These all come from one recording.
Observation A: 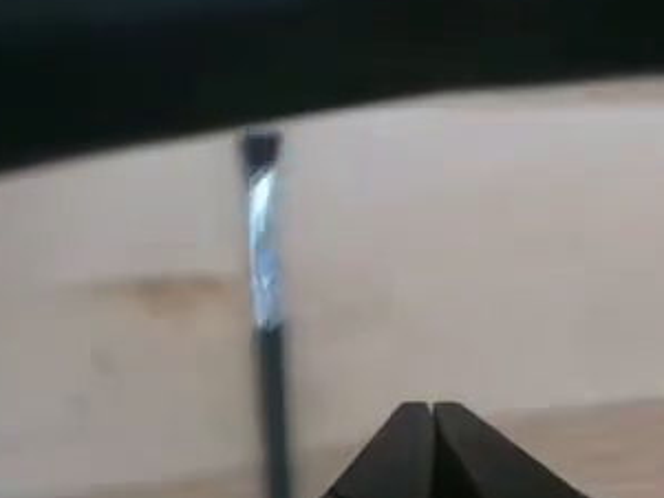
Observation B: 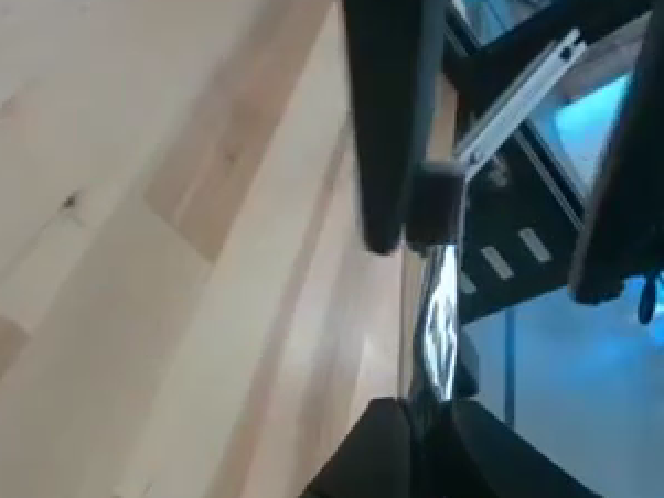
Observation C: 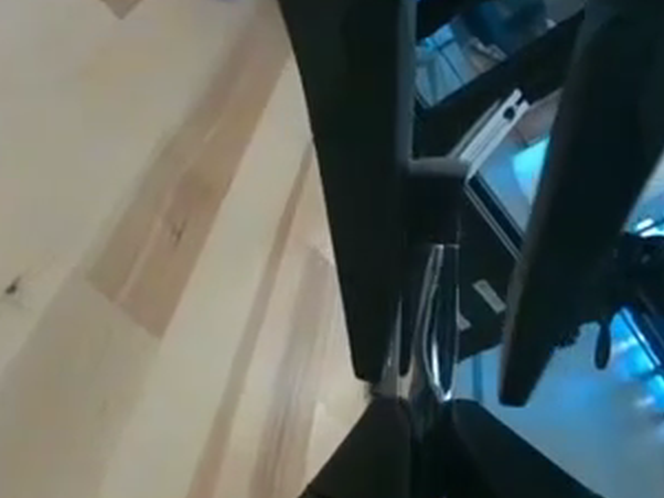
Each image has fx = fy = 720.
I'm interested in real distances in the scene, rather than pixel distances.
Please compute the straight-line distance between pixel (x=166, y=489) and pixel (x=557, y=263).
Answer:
195mm
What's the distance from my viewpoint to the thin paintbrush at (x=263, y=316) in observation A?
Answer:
199mm
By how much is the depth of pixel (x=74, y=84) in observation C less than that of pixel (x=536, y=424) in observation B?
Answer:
2117mm
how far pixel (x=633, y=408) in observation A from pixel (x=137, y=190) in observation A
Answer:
157mm
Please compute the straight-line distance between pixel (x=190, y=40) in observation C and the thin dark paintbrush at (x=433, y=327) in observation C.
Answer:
347mm
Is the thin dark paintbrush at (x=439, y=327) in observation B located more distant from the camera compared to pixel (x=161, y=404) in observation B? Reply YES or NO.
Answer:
NO
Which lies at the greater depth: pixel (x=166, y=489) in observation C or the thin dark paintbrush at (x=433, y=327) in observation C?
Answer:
pixel (x=166, y=489) in observation C
